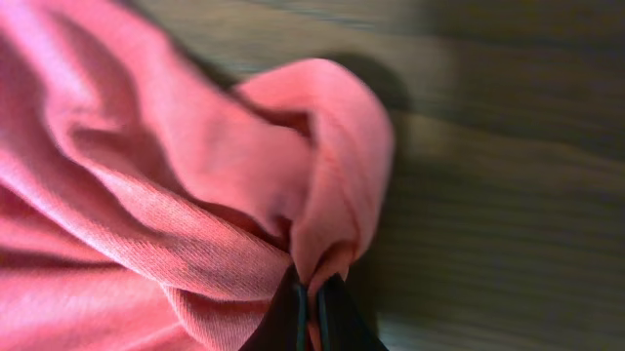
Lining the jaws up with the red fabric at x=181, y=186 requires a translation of 1.7 in left and 0.9 in up.
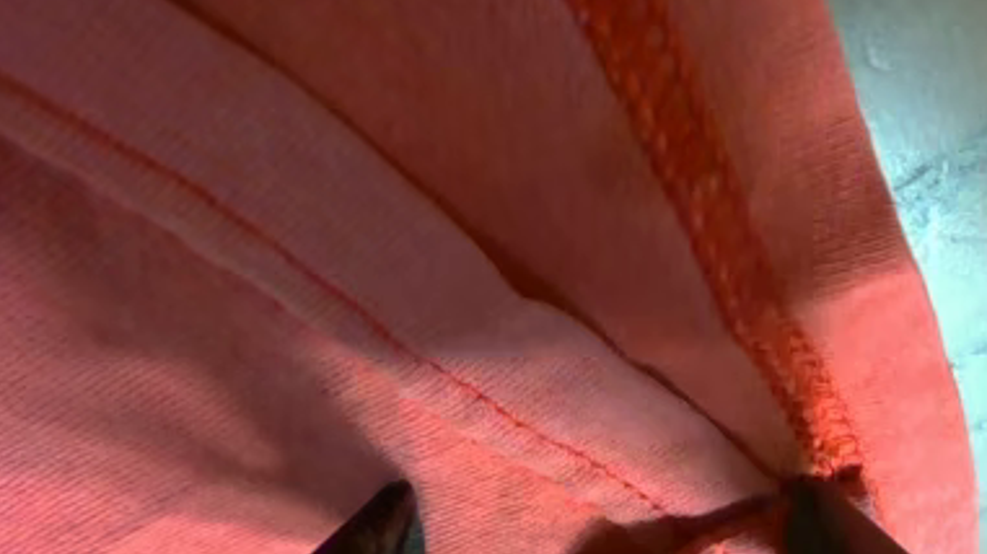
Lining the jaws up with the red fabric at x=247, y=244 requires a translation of 1.2 in left and 1.6 in up.
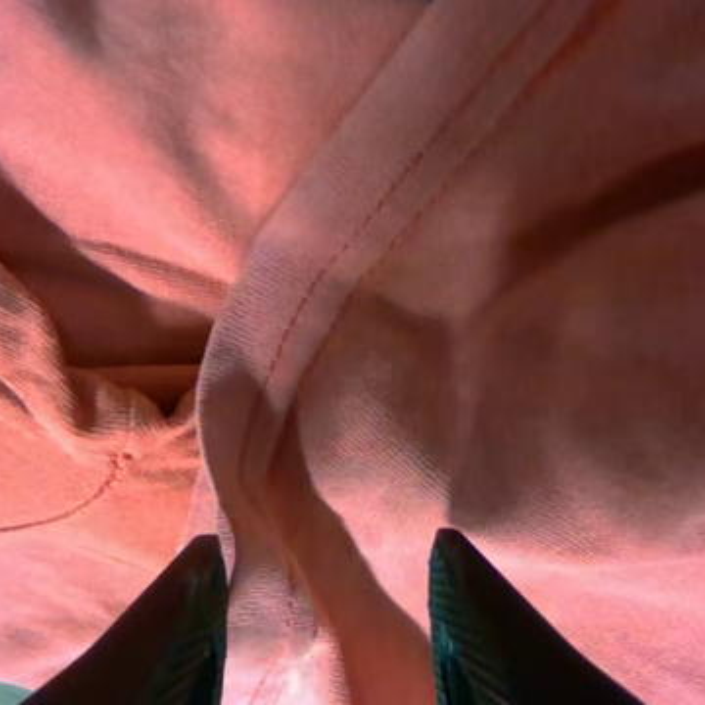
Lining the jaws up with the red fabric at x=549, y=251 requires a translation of 1.4 in right and 1.7 in up.
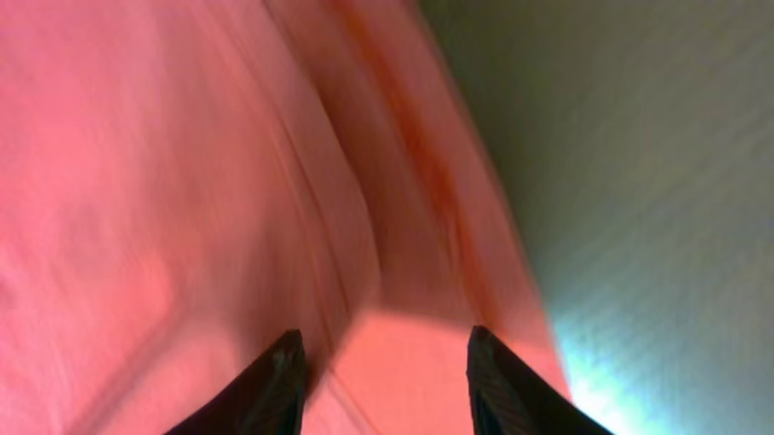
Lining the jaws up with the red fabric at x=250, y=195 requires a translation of 1.6 in left and 1.1 in up.
